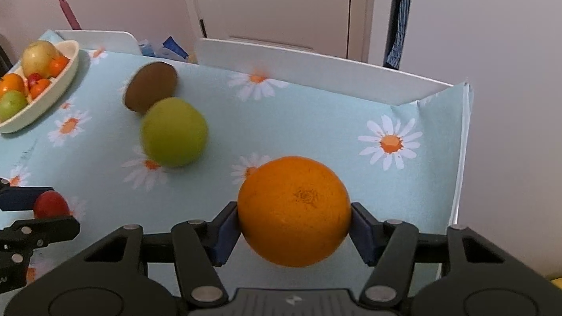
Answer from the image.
Could you estimate how far the smooth green fruit @ (172, 127) is from the camera?

20.5 cm

Could you estimate how far the orange @ (293, 204) is from the camera?

11.8 cm

gripper aperture needed for the orange @ (293, 204)?

5.0 cm

Could you tell me how far apart the smooth green fruit @ (172, 127) and the orange @ (293, 204) really are?

12.9 cm

